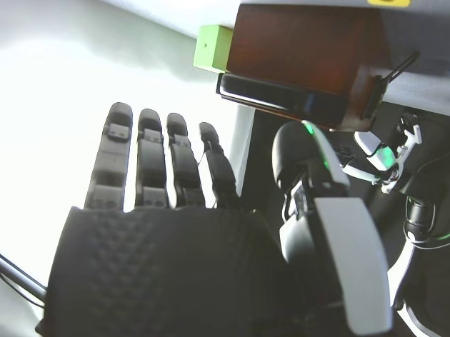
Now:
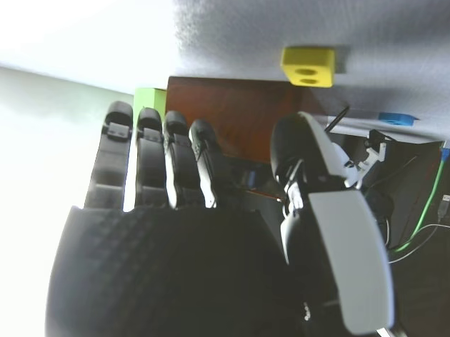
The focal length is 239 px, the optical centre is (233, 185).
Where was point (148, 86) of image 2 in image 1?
[214, 22]
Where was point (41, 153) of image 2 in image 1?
[110, 84]
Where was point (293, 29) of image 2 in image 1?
out of view
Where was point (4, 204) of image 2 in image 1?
[76, 126]
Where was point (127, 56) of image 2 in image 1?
out of view
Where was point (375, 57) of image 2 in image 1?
out of view
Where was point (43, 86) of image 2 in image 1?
[117, 19]
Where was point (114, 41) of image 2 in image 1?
out of view
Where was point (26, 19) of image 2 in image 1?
out of view
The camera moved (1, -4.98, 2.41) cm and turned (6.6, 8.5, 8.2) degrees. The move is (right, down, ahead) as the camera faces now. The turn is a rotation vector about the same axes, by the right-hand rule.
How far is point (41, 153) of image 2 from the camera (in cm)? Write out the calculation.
Match in image 1: (110, 84)
Lens distortion: too large to triangulate
Depth by eye ≈ 43.7 cm
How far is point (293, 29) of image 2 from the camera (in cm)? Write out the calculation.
Match in image 1: out of view, so can't triangulate
Depth by eye ≈ 10.7 cm
